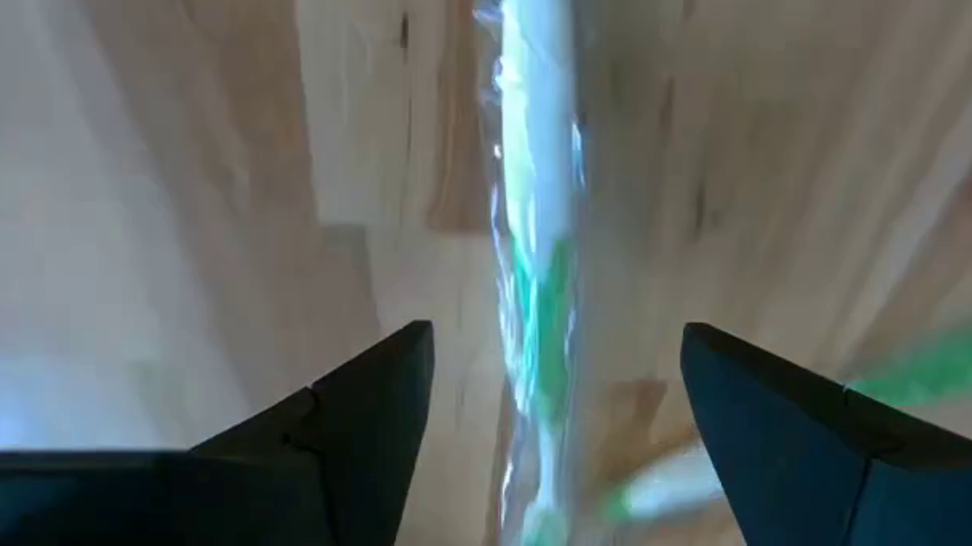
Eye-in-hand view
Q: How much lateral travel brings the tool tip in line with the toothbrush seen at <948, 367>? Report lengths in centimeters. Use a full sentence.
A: Laterally, the toothbrush seen at <948, 367> lies away from the gripper tips by 10.2cm right.
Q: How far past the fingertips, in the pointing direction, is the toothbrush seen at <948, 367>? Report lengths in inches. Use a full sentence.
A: In the gripper's forward direction, the gap from the tips to the toothbrush seen at <948, 367> measures 0.7in.
